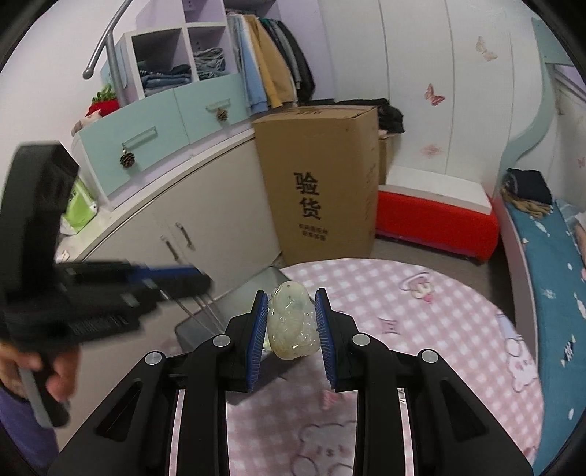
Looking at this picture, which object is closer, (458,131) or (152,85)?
(152,85)

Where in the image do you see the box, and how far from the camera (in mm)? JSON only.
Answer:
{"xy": [190, 328], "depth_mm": 225}

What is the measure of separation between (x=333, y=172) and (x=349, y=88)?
0.777m

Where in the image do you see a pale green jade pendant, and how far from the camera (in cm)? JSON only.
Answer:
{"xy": [291, 322], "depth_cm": 11.4}

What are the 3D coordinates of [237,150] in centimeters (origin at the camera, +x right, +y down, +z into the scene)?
(-20.3, -37.1, 83.1)

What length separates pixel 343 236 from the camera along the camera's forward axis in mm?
981

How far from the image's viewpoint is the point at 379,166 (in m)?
1.053

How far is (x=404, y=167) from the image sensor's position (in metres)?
1.256

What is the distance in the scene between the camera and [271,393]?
21.4 cm

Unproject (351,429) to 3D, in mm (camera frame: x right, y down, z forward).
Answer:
(64, 189, 167)

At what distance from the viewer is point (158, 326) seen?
66.8 centimetres

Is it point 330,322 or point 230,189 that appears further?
point 230,189

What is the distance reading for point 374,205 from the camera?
3.424 feet

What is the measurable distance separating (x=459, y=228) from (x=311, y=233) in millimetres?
814

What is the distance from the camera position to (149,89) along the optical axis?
527 mm

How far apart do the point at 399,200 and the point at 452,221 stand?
12.60 inches

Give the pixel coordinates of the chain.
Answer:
(210, 312)

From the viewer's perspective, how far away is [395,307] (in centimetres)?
26.8

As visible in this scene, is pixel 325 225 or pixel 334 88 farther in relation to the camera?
pixel 334 88

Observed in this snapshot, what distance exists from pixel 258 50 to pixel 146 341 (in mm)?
1275

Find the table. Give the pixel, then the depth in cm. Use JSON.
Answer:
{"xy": [421, 330], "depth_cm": 23.3}
